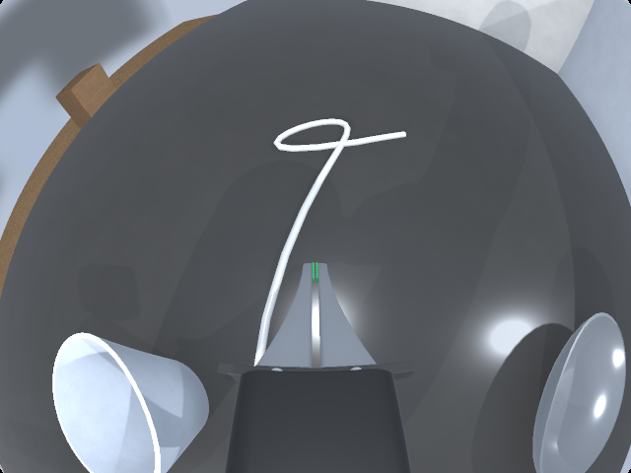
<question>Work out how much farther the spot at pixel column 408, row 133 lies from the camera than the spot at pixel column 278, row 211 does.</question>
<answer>0.034 metres</answer>
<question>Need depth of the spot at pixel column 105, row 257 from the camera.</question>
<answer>0.183 metres</answer>
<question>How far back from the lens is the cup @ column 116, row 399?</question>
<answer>0.105 metres</answer>
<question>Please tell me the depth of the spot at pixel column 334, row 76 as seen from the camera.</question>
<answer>0.276 metres</answer>
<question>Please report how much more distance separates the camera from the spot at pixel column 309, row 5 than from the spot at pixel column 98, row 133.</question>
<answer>0.192 metres</answer>
